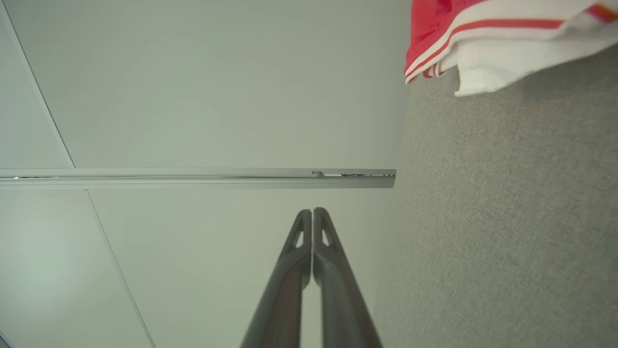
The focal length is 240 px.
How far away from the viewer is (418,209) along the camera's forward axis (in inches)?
11.64

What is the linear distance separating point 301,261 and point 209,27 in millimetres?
700

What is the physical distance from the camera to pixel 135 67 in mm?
621

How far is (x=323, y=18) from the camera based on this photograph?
0.566 m

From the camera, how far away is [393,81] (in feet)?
2.037

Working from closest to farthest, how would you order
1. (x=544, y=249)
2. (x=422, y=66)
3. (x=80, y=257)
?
(x=544, y=249), (x=422, y=66), (x=80, y=257)

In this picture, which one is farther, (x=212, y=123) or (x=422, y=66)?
(x=212, y=123)

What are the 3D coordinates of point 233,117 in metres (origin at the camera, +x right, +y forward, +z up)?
(-0.205, 0.674, 0.208)

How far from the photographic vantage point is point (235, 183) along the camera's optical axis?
30.35 inches

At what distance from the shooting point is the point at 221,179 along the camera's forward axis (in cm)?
76.3

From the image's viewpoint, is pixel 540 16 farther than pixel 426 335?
No

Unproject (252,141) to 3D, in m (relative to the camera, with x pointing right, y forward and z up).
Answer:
(-0.159, 0.702, 0.147)

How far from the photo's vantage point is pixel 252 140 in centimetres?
70.2

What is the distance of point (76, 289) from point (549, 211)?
4.928 ft

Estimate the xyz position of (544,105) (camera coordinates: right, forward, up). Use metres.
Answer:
(0.140, 0.133, 0.050)

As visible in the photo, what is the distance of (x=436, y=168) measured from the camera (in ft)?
0.837

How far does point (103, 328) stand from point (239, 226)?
96.1 cm

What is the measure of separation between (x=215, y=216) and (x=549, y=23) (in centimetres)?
85.9

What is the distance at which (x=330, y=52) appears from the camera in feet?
1.957

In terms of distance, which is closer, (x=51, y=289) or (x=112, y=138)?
(x=112, y=138)

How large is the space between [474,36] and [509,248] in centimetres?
13.4

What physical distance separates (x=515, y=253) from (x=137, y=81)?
2.748 ft

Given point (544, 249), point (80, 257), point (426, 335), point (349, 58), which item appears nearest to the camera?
point (544, 249)
